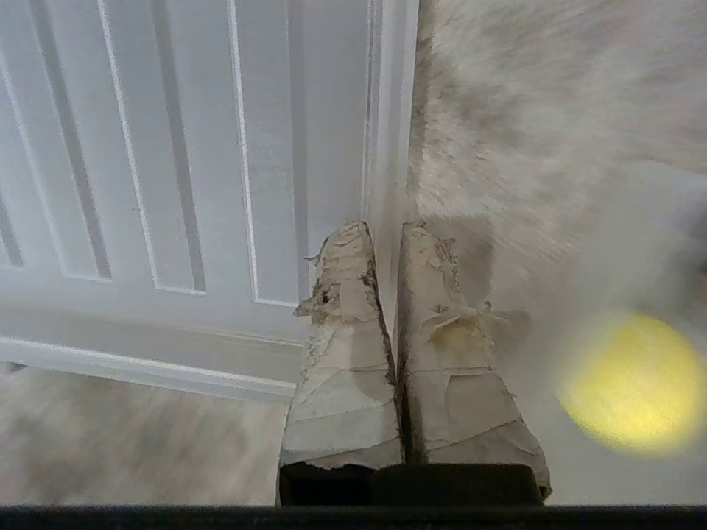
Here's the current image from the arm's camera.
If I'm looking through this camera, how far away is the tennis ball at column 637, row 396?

Its depth is about 198 millimetres.

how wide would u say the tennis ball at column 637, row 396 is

59 millimetres or so.

